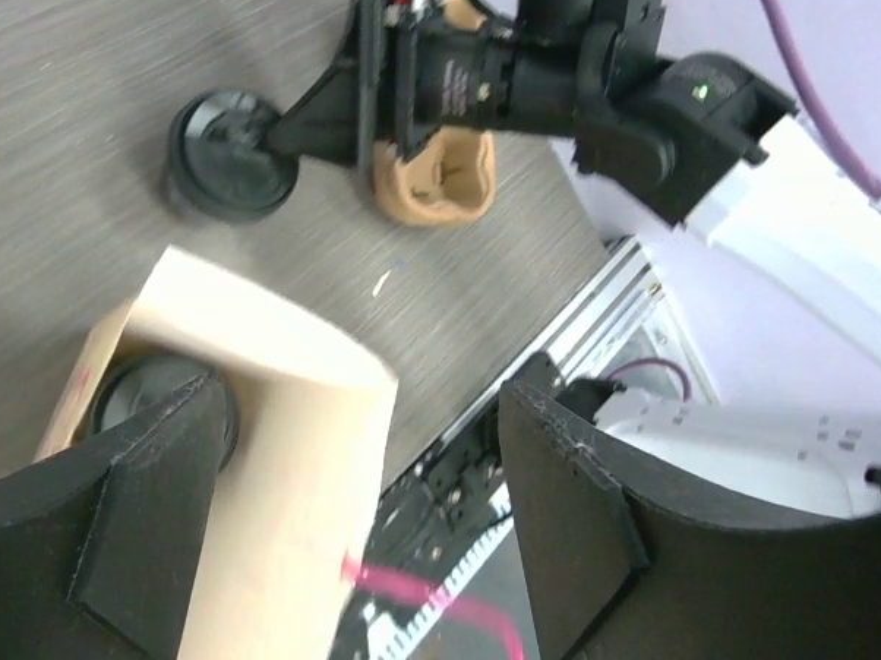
Question: How far forward of the tool tip is the paper bag at (294, 502), along the tool axis, in mm? Format: JSON
Answer: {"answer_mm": 43}

Question: How much do the fingers need to go left or right to get in line with the paper bag at (294, 502), in mm? Format: JSON Count left as positive.
Answer: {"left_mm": 34}

